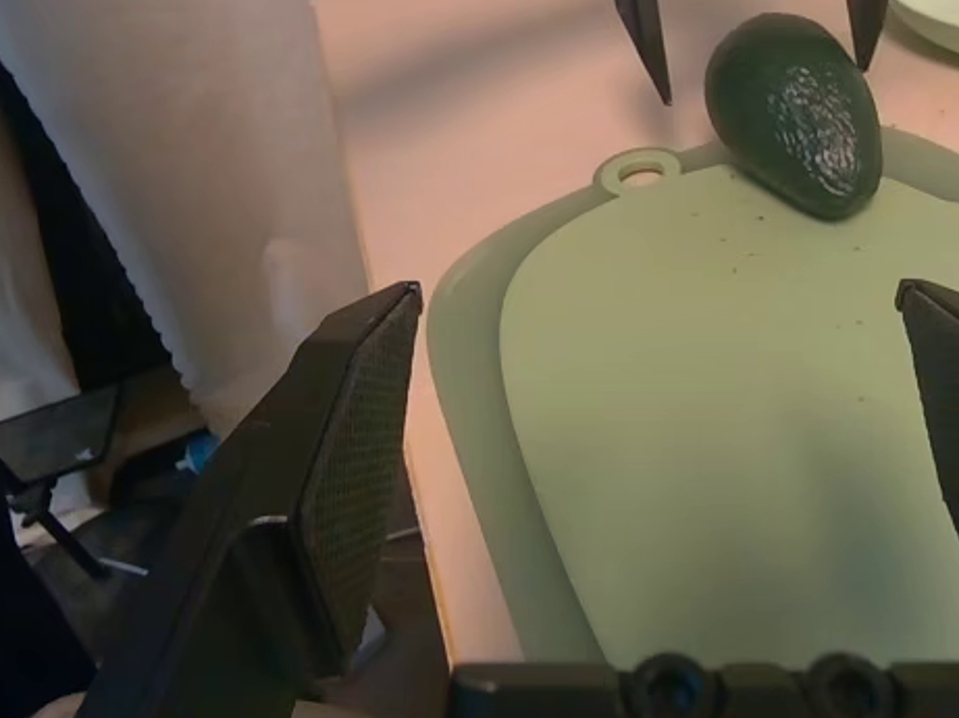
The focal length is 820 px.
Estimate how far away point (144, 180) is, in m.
1.036
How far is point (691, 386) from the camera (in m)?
0.255
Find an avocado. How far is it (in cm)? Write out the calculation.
Pixel: (791, 105)
Edges: (737, 163), (862, 73)
Span in pixels = sqrt((862 - 737)^2 + (163 - 73)^2) = 154 px
Real span ≈ 5.8 cm
Distance from the camera = focal length * real span / span in pixels = 820 * 5.8 / 154 = 30.9 cm
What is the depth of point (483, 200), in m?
0.372
